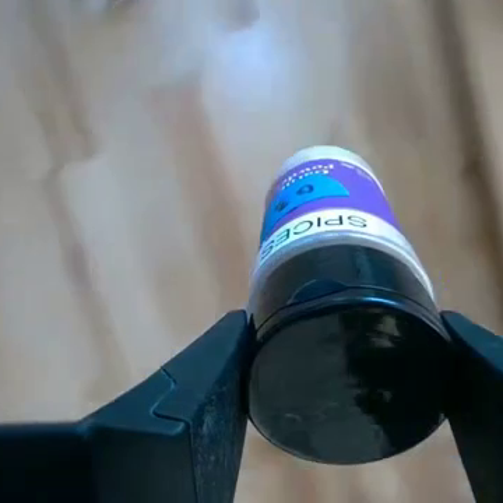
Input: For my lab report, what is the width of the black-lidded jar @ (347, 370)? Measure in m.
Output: 0.037
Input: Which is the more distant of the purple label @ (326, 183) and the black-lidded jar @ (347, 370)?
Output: purple label
